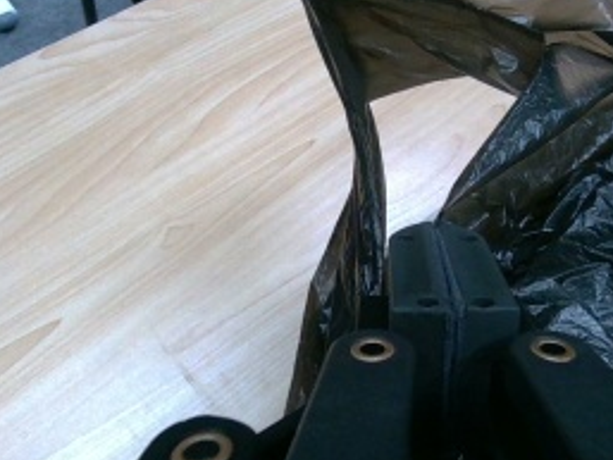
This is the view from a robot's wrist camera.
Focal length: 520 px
- Determine whether the point at x=289, y=8 is positioned at a distance of less than 30 inches from the camera. Return JSON.
- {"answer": true}
- The point at x=404, y=377 or the point at x=165, y=206, farther from camera? Return JSON.
- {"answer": "point at x=165, y=206"}
- What is the distance between the camera and the point at x=72, y=289? In inches, please. Return JSON.
- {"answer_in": 11.7}
- Could you work out the distance between the point at x=294, y=270 and the point at x=404, y=377? In inches, please. Return JSON.
- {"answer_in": 8.9}
- What's the depth to the point at x=273, y=244? In inches, please. Return JSON.
- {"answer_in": 11.8}
- For this image, determine the depth of the point at x=120, y=270. In inches, please. Return JSON.
- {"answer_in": 11.9}
- I want to know how far the point at x=294, y=270 is from the camera. In inches, please. Return JSON.
- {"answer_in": 11.5}
